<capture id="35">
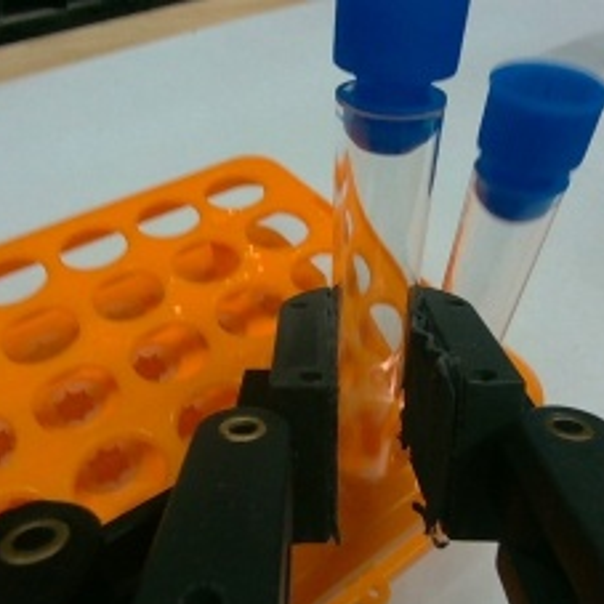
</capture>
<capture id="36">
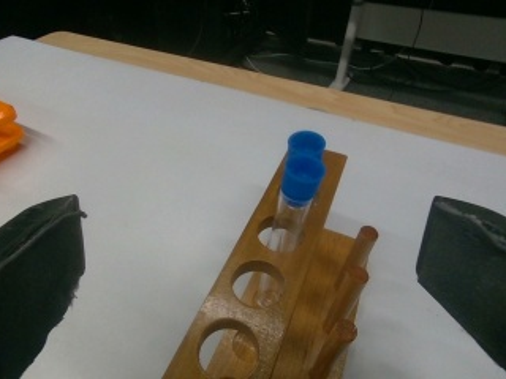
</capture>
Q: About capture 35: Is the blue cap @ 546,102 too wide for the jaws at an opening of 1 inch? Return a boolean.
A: False
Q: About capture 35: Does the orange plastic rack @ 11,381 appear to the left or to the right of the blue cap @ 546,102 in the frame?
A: left
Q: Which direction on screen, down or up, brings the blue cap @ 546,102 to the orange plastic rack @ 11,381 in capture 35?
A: down
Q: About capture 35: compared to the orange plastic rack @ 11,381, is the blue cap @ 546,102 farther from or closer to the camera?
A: closer
